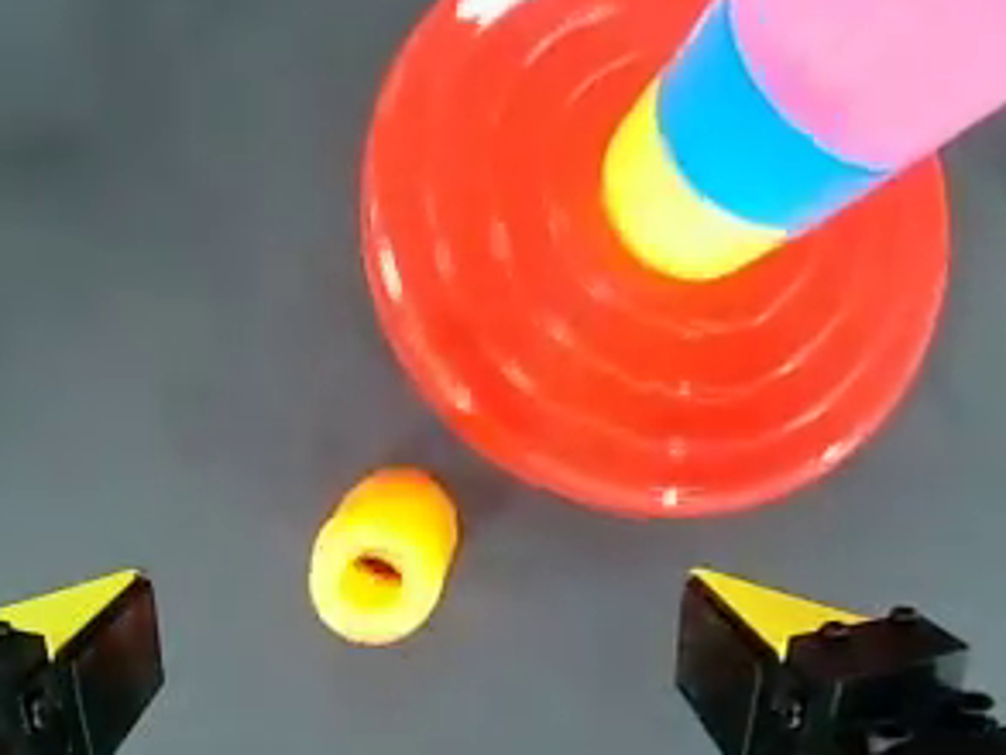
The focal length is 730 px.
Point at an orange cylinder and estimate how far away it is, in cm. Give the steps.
Position in the image: (386, 557)
Edge pixels: (320, 535), (447, 577)
Size in the image = √((447 − 320)² + (577 − 535)²) = 134 px
True size ≈ 2.8 cm
Depth = focal length × true size ÷ size in the image = 730 × 2.8 ÷ 134 = 15.3 cm
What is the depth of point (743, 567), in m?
0.19
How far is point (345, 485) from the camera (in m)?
0.20
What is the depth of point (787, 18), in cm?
7.5
